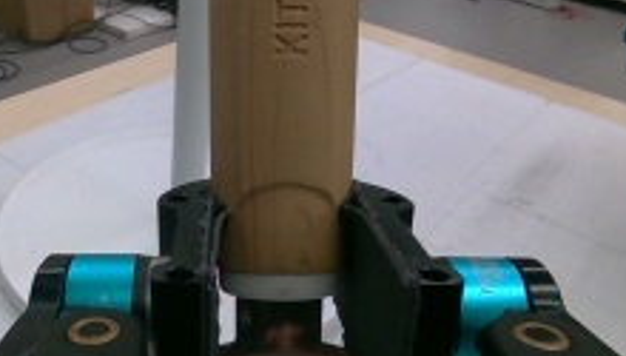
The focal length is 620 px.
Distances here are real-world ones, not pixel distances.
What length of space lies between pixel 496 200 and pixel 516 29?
2604 mm

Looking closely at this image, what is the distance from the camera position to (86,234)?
319 mm

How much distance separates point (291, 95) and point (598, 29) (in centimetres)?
321.9

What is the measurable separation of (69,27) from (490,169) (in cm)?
205.6

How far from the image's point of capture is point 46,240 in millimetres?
309

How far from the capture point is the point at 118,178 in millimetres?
369

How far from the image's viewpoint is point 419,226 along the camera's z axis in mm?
394

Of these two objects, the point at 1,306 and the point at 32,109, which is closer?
the point at 1,306

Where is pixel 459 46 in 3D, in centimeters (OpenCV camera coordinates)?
(56.5, -51.4, 257.5)

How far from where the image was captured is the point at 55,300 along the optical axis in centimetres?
7.2

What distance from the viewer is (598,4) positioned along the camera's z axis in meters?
3.357

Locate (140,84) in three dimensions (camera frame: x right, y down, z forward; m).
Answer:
(-0.145, -0.079, 0.510)

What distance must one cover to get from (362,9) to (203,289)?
9.498 ft

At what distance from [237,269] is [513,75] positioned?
637 mm

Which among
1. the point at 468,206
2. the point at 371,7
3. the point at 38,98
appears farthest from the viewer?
the point at 371,7

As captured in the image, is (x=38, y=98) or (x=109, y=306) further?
(x=38, y=98)

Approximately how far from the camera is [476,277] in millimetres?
77

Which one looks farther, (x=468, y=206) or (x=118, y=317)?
(x=468, y=206)

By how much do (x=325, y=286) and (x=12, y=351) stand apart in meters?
0.043

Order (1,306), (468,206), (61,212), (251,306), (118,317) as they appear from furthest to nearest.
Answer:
(468,206), (61,212), (1,306), (251,306), (118,317)

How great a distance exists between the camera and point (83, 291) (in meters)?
0.073

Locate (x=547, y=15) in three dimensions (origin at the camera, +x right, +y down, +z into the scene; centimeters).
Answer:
(106.3, -74.3, 306.6)

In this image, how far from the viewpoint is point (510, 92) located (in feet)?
1.966
